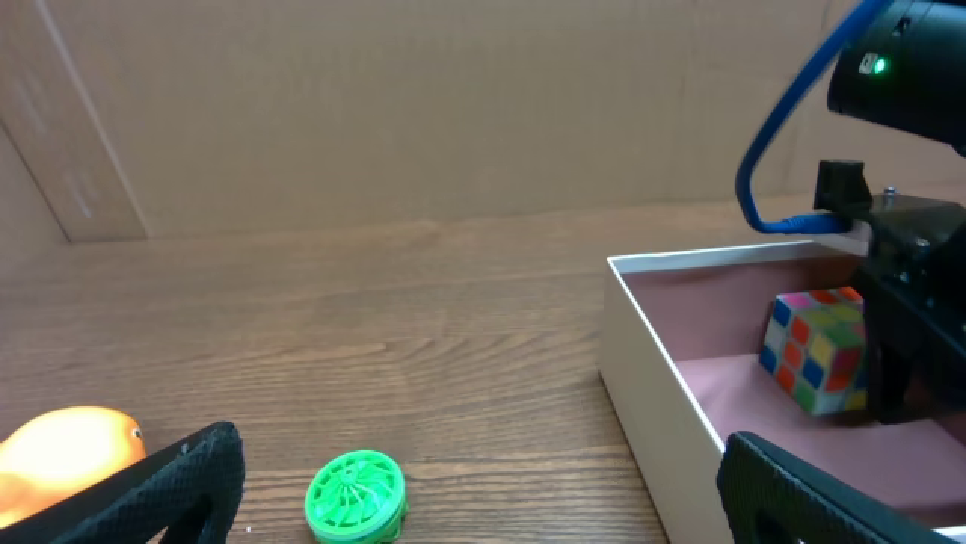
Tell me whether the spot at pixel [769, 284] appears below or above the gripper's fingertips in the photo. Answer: above
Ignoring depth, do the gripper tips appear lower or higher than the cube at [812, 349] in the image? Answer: lower
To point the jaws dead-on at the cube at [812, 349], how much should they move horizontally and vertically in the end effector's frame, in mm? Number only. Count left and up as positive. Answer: -199, -99
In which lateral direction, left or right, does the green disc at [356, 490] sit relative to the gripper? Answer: left
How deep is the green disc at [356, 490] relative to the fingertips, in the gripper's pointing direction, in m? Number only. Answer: 0.105
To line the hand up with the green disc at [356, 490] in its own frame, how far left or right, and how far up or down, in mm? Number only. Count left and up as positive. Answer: 65, -137
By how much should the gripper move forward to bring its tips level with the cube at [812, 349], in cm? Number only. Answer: 17.4
